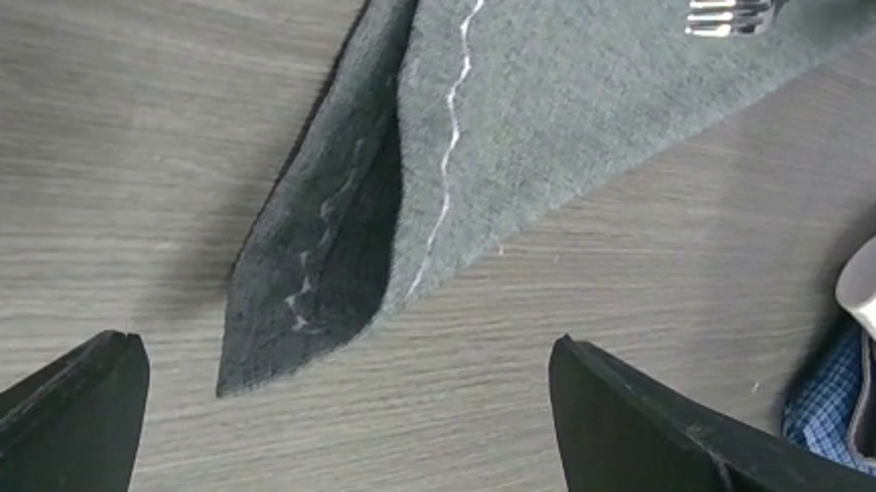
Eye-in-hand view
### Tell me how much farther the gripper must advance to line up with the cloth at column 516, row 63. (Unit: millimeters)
139mm

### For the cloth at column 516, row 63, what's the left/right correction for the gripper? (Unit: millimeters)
56mm to the right

